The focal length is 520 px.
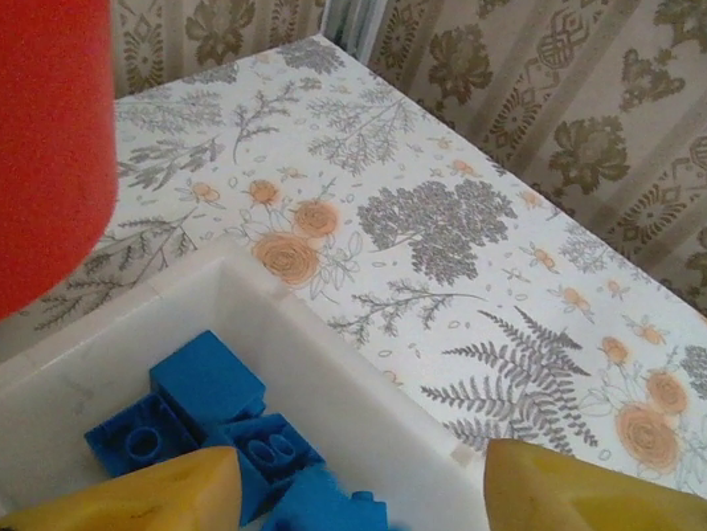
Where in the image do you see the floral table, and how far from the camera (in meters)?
(520,266), 0.360 meters

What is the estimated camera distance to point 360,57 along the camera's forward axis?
52.8cm

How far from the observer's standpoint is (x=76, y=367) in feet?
0.55

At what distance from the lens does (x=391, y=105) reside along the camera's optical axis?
1.446ft

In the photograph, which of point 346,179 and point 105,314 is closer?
point 105,314

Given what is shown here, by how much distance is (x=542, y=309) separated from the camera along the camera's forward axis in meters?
0.34

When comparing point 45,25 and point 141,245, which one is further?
point 141,245

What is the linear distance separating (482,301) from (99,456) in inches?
9.12

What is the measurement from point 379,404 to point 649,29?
34.4 cm

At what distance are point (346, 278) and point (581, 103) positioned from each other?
0.26 m

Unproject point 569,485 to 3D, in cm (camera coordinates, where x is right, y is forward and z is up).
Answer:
(3.1, 7.2, -3.1)

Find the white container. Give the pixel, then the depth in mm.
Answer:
[322, 346], 191 mm

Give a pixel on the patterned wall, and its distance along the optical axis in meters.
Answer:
(560, 81), 0.422 meters

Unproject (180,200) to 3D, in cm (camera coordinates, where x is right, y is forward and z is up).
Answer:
(-10.6, 31.6, 4.0)

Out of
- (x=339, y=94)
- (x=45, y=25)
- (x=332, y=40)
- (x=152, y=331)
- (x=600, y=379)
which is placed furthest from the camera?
(x=332, y=40)

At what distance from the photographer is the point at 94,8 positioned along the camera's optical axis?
0.07 meters

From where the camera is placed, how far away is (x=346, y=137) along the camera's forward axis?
15.66 inches

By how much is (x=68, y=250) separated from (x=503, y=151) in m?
0.46

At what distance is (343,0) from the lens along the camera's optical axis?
1.579ft

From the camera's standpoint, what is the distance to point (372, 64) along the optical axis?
1.768ft
